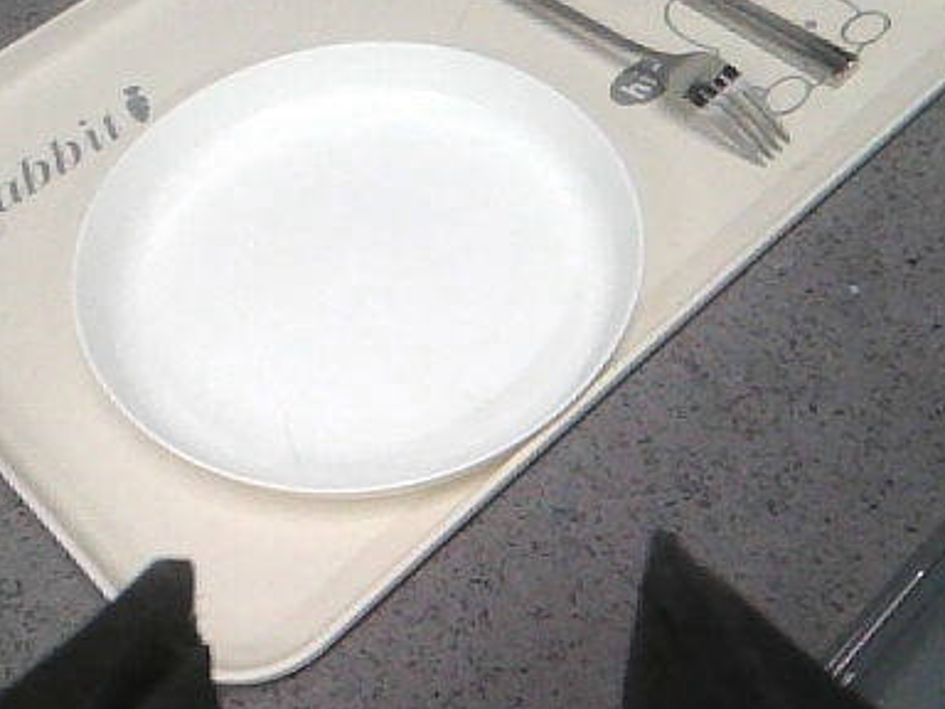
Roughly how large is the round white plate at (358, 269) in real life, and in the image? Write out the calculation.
Actual size ≈ 18.1 cm
Edge pixels: (77, 269), (641, 269)
Apparent size = 641 - 77 = 564 px
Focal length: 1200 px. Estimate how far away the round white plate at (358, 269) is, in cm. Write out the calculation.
Distance from the camera = focal length * actual size / apparent size = 1200 * 18.1 / 564 = 38.5 cm
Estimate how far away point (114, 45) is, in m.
0.48
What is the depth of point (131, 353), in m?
0.39
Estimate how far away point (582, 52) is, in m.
0.46
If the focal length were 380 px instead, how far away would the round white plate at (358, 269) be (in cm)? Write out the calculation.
Distance from the camera = focal length * actual size / apparent size = 380 * 18.1 / 564 = 12.2 cm
